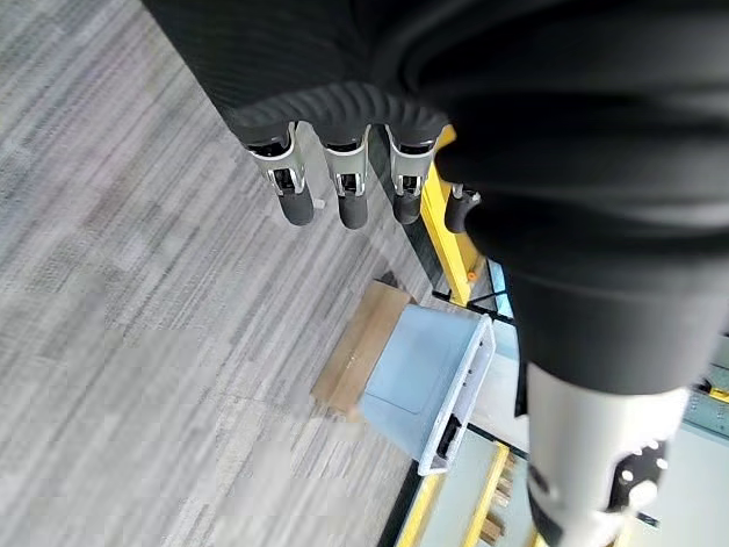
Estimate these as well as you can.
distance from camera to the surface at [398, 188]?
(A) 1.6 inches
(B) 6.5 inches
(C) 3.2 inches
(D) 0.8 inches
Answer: B
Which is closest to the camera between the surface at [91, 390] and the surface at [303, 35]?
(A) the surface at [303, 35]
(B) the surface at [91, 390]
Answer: A
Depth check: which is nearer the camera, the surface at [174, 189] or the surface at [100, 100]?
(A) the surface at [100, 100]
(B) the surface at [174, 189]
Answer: A
